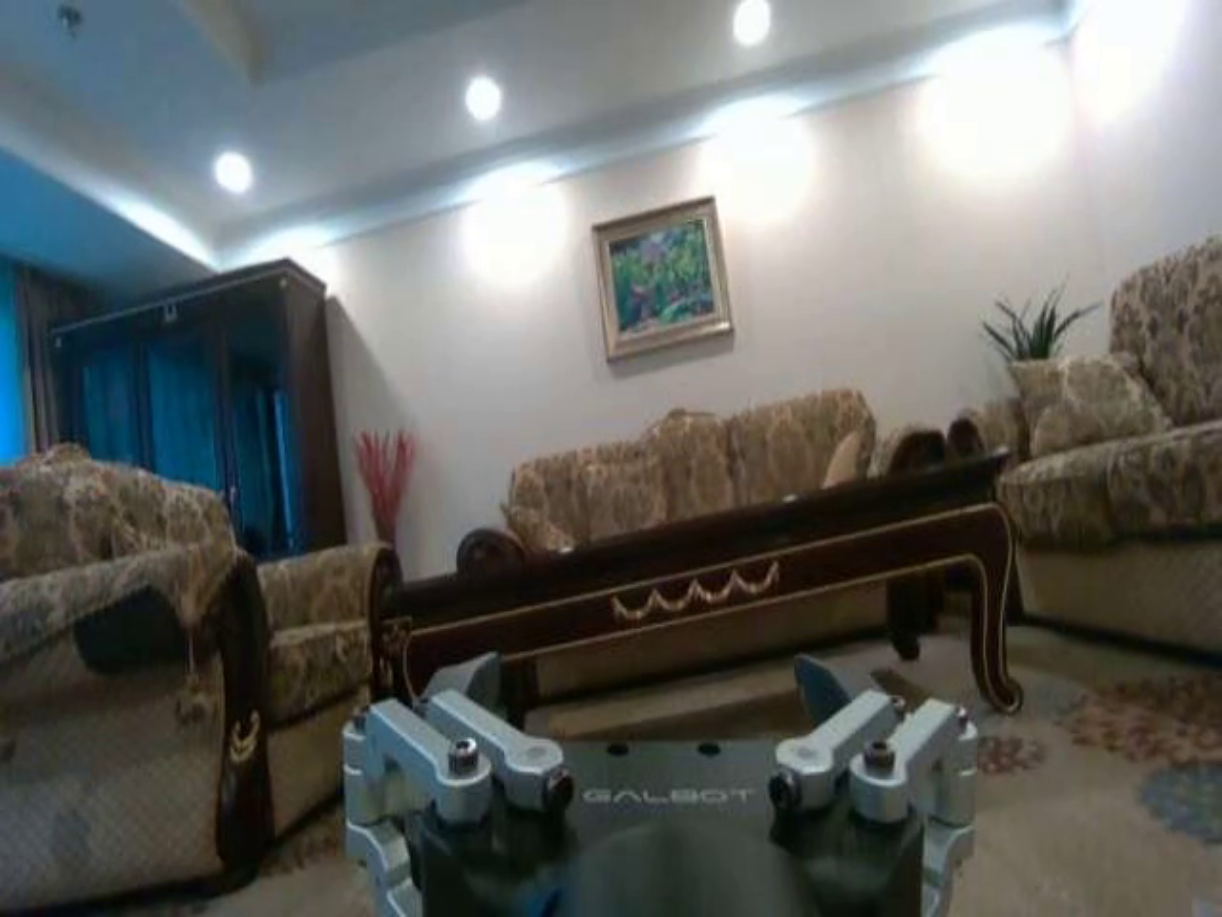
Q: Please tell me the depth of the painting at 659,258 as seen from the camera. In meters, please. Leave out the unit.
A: 3.844
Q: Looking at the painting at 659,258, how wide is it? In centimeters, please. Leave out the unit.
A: 74.9
